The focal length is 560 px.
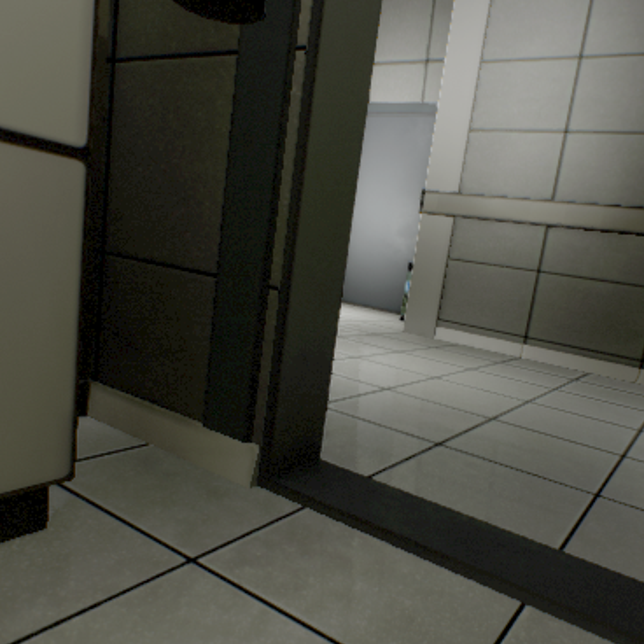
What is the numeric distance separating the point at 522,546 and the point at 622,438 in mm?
1307

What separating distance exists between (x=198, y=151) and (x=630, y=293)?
3255mm

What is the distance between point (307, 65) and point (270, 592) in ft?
3.31

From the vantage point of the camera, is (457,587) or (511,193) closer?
(457,587)

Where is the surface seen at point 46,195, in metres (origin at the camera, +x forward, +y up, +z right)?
(0.89, 0.18, -0.40)

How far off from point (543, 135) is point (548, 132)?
0.04 m

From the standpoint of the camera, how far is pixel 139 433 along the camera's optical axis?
153 centimetres

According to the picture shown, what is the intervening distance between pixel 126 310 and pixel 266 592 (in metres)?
0.92

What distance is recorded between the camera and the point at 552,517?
4.26 ft

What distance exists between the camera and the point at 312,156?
122 cm

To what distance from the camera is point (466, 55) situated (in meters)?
4.28

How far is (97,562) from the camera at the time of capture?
95cm

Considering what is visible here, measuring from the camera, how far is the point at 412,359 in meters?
3.33

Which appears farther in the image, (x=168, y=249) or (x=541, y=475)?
(x=541, y=475)

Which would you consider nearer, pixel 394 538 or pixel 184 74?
pixel 394 538

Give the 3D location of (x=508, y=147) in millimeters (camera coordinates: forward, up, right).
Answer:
(4117, 1272, 1397)

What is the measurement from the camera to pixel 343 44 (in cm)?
124

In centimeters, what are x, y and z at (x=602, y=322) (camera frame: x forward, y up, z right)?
(371, -1, 196)

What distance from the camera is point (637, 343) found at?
3573mm

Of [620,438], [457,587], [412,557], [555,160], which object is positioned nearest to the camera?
[457,587]

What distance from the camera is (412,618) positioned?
2.82 feet

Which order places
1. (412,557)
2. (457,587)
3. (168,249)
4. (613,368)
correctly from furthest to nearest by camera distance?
1. (613,368)
2. (168,249)
3. (412,557)
4. (457,587)

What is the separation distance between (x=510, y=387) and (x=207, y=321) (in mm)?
1971
